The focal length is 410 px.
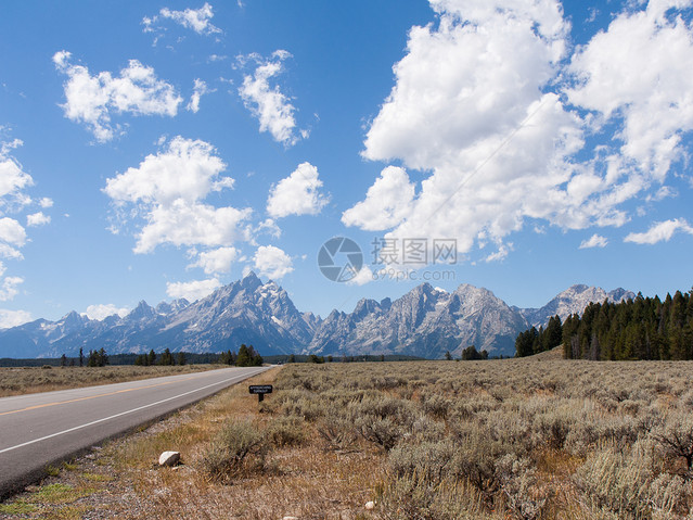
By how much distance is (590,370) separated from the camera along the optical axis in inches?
1087

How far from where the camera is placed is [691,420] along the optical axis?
6094 mm

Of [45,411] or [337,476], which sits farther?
[45,411]

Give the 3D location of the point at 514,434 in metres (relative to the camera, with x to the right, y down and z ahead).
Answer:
(2.96, 3.07, 6.88)

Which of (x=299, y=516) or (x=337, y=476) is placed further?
(x=337, y=476)

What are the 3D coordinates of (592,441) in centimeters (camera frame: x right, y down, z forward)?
(441, 325, 687)

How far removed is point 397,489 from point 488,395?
13033 millimetres

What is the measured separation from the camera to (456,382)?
67.5 ft

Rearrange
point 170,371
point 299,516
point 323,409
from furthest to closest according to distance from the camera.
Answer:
point 170,371
point 323,409
point 299,516

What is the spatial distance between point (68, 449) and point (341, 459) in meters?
6.02

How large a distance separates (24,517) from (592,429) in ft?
28.3

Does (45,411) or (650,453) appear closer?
(650,453)

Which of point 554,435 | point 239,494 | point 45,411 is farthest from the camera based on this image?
point 45,411

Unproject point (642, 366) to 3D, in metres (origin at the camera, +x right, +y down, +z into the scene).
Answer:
(26.14, 9.44, 33.51)

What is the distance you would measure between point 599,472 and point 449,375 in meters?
23.4

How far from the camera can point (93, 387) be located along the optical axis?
31.2 metres

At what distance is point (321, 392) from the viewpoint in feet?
57.8

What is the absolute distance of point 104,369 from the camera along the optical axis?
60.6 meters

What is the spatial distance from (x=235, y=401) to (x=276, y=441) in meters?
11.0

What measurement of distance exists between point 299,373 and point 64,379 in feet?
66.0

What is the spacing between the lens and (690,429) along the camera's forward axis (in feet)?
19.1

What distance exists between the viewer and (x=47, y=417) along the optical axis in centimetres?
1425

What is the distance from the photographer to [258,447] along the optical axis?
26.6 feet
